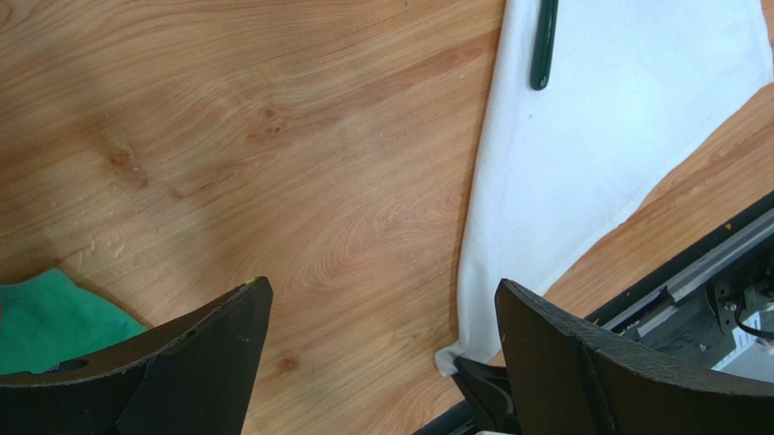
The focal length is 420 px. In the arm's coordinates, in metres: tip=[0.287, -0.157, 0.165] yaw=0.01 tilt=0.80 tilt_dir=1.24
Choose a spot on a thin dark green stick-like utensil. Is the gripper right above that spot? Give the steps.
Thin dark green stick-like utensil: at (544, 41)
Where the gripper would land: (311, 234)
Gap right in the picture ~ 0.184 m
Gap up in the picture ~ 0.149 m
Picture right, in the arm's axes = (cos(yaw), sin(yaw)) = (cos(0.01), sin(0.01)) = (1.000, 0.010)
Picture up, in the arm's axes = (-sin(yaw), cos(yaw)) = (-0.010, 1.000)
Move = gap right * picture right + gap up * picture up = 0.184 * (1.000, 0.010) + 0.149 * (-0.010, 1.000) = (0.183, 0.151) m
New position = tip + move = (0.287, -0.157) + (0.183, 0.151) = (0.470, -0.006) m
Distance to move = sqrt(0.183**2 + 0.151**2) = 0.237 m
Lined up (within 0.02 m)? 0.237 >= 0.02, so no
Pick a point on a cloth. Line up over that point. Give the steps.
Cloth: at (662, 63)
Where the gripper would land: (311, 234)
Gap right in the picture ~ 0.321 m
Gap up in the picture ~ 0.148 m
Picture right, in the arm's axes = (cos(yaw), sin(yaw)) = (cos(0.01), sin(0.01)) = (1.000, 0.010)
Picture up, in the arm's axes = (-sin(yaw), cos(yaw)) = (-0.010, 1.000)
Move = gap right * picture right + gap up * picture up = 0.321 * (1.000, 0.010) + 0.148 * (-0.010, 1.000) = (0.320, 0.151) m
New position = tip + move = (0.287, -0.157) + (0.320, 0.151) = (0.607, -0.006) m
Distance to move = sqrt(0.320**2 + 0.151**2) = 0.354 m
Already lined up (within 0.02 m)? 0.354 >= 0.02, so no
